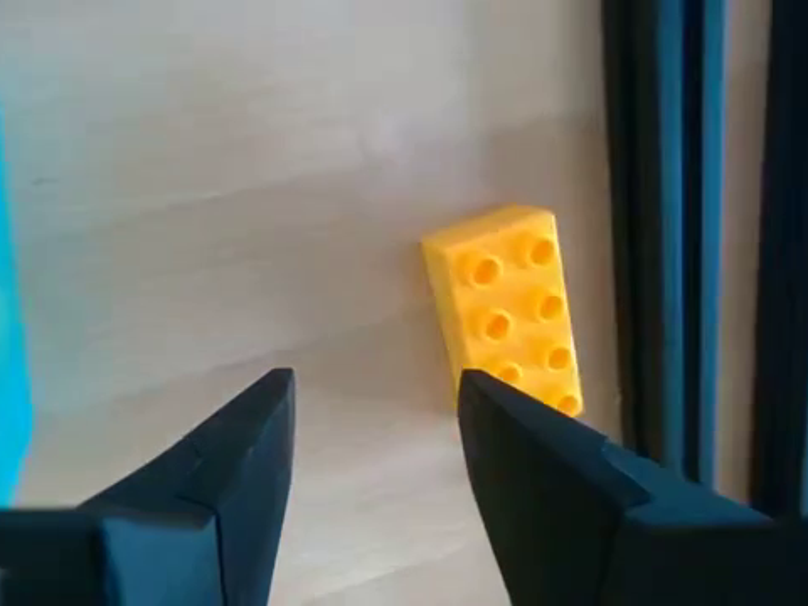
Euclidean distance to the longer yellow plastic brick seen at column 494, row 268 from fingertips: 0.06 meters
